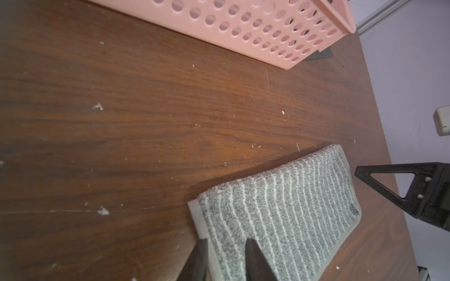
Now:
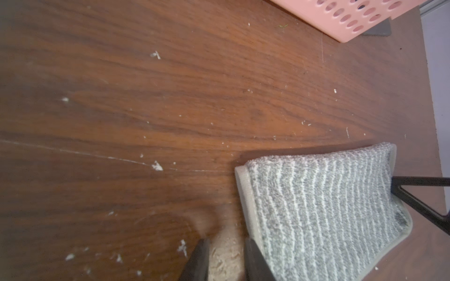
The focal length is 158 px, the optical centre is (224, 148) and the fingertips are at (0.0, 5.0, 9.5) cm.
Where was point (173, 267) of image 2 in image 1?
out of view
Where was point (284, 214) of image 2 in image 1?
[239, 233]
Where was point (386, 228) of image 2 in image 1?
[340, 219]
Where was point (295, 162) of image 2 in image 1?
[244, 185]
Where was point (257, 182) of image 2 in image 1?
[209, 212]
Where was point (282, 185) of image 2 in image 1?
[236, 207]
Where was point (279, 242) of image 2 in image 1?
[236, 261]
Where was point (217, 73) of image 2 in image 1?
[163, 114]
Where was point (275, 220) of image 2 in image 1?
[230, 242]
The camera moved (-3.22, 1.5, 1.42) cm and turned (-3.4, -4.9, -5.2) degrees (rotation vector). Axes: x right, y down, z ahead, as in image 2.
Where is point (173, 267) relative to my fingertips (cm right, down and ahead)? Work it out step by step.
Same point in image 1: out of view, so can't triangulate
Estimated depth ≈ 9.7 cm
Right of the camera ≈ -3.2 cm
Down from the camera ≈ 6.9 cm
From the fingertips = (right, down, depth) − fingertips = (-3.2, 6.9, 9.7) − (0.0, 5.0, 9.5) = (-3.2, 1.9, 0.2) cm
Would closing now pinch that exact spot? maybe
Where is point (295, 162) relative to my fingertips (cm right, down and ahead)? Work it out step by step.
Same point in image 1: (244, 185)
Lens distortion: small
Corrected for the turn = (244, 185) rotated by (3.4, 4.9, 5.2) degrees = (255, 178)
Parallax in x = 255 − 295 = -40 px
Pixels from centre = 255 − 224 = 31 px
Depth = (focal length × move right − pixels from centre × move ahead) ÷ parallax = (158 × (-3.22) − 31 × 1.42) ÷ (-40) = (-508.76 − 44.02) ÷ (-40) = -552.78 ÷ (-40) = 13.8 cm
Right of the camera = (x − centre x) × depth ÷ focal length = (295 − 224) × 13.8 ÷ 158 = 6.2 cm
Down from the camera = (y − centre y) × depth ÷ focal length = (162 − 148) × 13.8 ÷ 158 = 1.2 cm
From the fingertips = (right, down, depth) − fingertips = (6.2, 1.2, 13.8) − (0.0, 5.0, 9.5) = (6.2, -3.8, 4.3) cm
Would closing now pinch that exact spot? no
